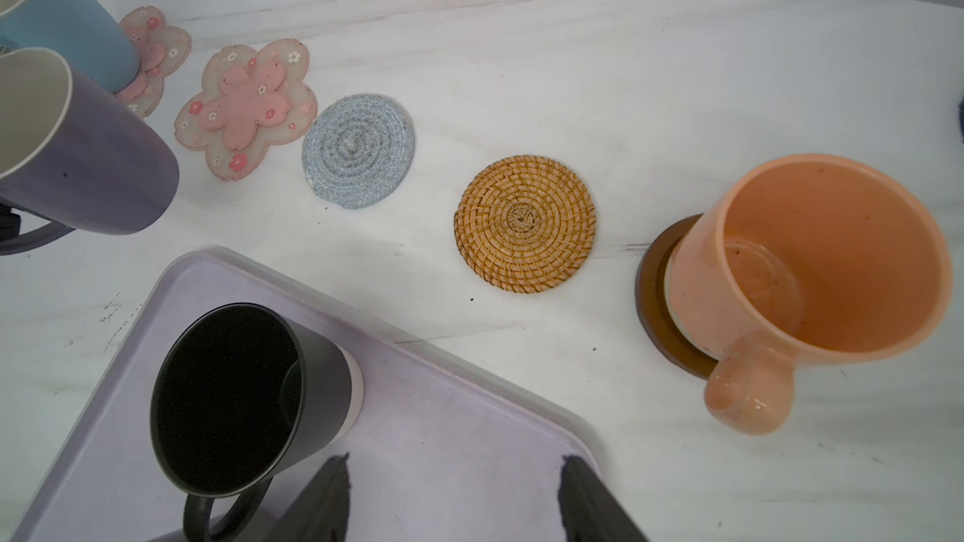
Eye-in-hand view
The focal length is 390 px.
the peach mug horizontal offset from tool tip (centimeters; count right as positive): 21.2
lateral and vertical TCP move to the pink flower coaster located at 253,109 (centimeters; use signs: + is right and down): (-20.3, -3.9)
lateral correction for the brown coaster located at 526,210: right
forward gap from the jaw tips along the tool axis to the peach mug (centimeters): 14.8
